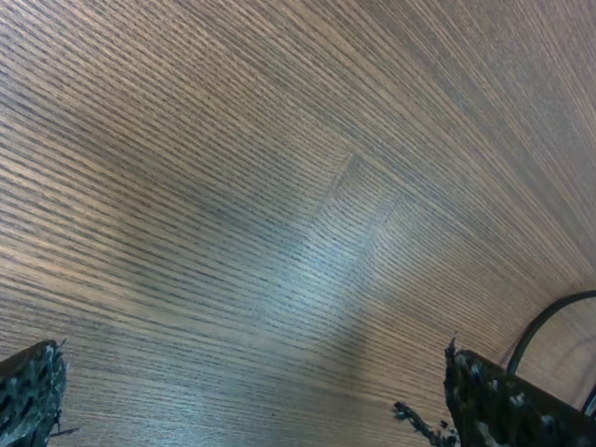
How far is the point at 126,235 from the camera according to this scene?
0.424 ft

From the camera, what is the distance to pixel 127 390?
14.5 cm

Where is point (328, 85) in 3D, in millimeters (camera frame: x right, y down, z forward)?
(11, -53, 156)

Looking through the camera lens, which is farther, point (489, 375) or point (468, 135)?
point (468, 135)

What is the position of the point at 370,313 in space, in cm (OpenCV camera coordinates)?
(3.6, 4.5, 20.7)

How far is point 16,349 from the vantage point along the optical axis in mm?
120

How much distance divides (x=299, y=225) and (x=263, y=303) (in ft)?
0.12

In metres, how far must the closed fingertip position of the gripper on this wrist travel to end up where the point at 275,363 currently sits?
0.09

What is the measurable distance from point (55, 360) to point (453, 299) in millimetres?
214

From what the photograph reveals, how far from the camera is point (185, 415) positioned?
0.16 meters

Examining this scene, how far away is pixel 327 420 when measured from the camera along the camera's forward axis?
0.21 m

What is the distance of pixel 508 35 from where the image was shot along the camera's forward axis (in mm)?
205

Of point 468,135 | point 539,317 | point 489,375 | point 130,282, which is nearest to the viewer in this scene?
point 489,375

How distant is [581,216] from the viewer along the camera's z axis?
0.986 feet

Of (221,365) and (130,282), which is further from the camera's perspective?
(221,365)

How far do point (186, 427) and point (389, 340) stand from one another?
0.373ft

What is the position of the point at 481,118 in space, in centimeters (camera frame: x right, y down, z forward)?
(9.2, -5.3, 21.1)

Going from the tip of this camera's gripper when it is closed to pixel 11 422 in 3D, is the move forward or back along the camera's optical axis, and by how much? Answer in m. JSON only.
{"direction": "back", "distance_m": 0.022}

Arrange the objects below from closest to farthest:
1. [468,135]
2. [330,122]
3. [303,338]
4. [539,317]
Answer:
[330,122] → [303,338] → [468,135] → [539,317]

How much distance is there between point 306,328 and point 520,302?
18.1cm

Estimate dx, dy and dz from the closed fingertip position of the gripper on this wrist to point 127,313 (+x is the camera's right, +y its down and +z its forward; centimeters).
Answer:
(-5.1, -0.2, 4.2)

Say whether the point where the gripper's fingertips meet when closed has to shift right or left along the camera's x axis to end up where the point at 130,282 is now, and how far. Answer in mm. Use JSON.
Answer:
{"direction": "left", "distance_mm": 48}

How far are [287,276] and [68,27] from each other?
117 millimetres

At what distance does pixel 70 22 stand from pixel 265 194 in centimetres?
8.3

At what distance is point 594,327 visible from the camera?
37.5 centimetres

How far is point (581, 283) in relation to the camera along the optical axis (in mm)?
333

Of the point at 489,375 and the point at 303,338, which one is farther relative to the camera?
the point at 303,338
